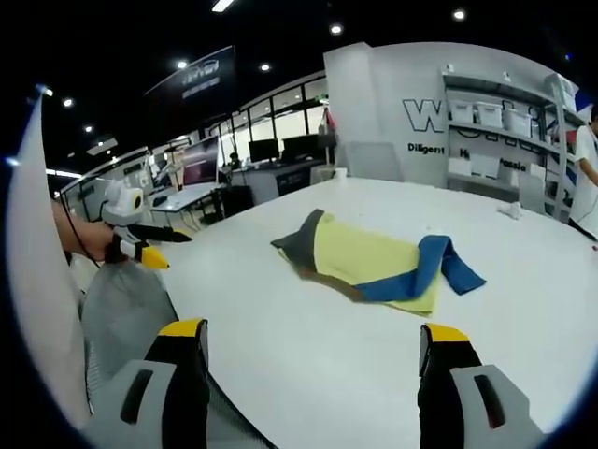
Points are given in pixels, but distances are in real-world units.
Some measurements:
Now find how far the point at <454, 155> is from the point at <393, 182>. 171.6 centimeters
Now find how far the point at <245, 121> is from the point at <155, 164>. 280.4 centimeters
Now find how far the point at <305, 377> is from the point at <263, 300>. 17.0 centimeters
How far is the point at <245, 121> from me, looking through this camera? 464.3 centimeters
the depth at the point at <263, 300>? 34.3 centimeters
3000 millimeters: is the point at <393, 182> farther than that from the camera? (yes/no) No
